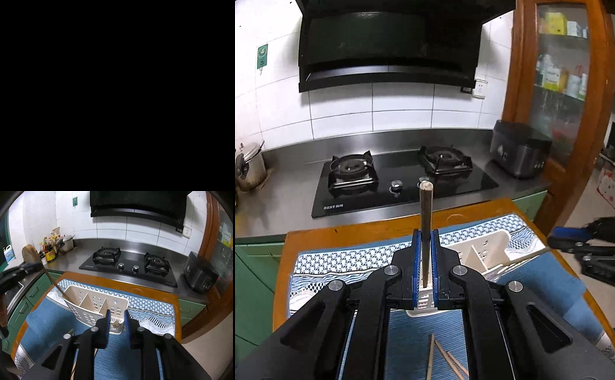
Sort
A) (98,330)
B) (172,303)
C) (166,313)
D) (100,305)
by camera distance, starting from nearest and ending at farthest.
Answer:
(98,330), (100,305), (166,313), (172,303)

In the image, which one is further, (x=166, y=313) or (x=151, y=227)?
(x=151, y=227)

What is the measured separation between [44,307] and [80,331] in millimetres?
262

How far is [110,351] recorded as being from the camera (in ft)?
0.822

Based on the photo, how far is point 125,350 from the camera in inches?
10.03

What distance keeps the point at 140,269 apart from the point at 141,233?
1.401 ft

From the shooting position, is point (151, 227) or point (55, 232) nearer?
point (151, 227)

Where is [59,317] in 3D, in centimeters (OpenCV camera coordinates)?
(-25.1, 12.2, 32.9)

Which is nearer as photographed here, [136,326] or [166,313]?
[136,326]

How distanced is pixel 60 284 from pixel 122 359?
20.19 inches

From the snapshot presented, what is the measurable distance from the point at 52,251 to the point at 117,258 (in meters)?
0.717

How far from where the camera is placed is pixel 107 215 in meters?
0.628

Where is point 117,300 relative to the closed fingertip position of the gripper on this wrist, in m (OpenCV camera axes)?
(0.003, -0.007, 0.118)

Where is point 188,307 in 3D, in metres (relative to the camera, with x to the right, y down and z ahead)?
(0.552, 0.130, 0.513)

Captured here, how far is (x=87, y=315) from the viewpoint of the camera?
23.1 centimetres

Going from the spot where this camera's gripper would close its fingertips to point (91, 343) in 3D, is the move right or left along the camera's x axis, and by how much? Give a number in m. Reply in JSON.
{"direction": "left", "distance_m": 0.020}

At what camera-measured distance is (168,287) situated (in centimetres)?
51.6

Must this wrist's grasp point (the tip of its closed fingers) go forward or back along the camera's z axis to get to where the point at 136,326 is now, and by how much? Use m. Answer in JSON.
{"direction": "back", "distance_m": 0.042}

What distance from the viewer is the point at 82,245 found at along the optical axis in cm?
96.4

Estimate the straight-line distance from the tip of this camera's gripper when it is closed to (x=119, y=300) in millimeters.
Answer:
117

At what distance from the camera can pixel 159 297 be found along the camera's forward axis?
1.422 ft

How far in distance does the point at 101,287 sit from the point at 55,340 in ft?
1.128

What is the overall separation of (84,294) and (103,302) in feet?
0.248

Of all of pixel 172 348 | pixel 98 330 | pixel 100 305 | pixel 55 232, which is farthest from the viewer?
pixel 55 232

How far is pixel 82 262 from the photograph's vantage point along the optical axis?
703 mm

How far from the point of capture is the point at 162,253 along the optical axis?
787 millimetres

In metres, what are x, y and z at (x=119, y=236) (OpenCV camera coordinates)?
(0.038, -0.558, 0.822)
